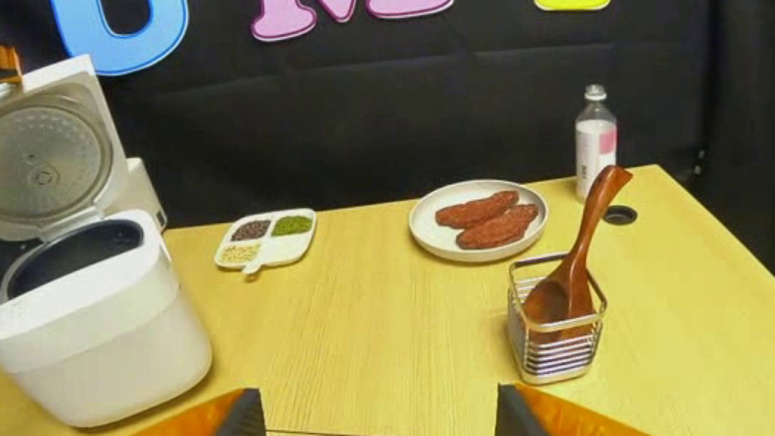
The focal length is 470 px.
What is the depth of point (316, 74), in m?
0.806
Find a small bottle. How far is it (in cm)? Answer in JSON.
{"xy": [591, 123], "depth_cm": 62.7}
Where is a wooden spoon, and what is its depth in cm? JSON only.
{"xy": [558, 300], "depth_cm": 41.2}
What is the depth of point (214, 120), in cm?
83.0
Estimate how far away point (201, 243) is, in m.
0.783
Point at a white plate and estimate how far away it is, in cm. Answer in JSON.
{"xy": [434, 234], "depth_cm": 67.8}
